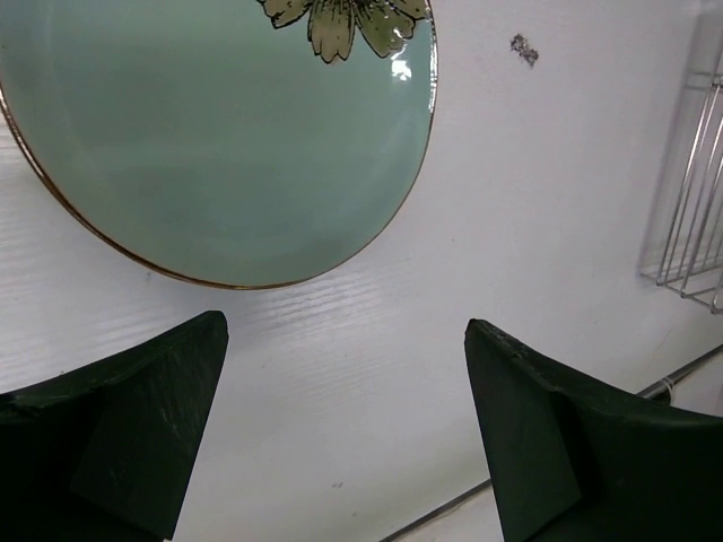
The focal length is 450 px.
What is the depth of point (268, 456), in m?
0.29
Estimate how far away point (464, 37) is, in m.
0.27
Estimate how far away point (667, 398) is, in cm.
60.6
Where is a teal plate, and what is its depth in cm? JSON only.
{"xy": [237, 141], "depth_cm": 21.7}
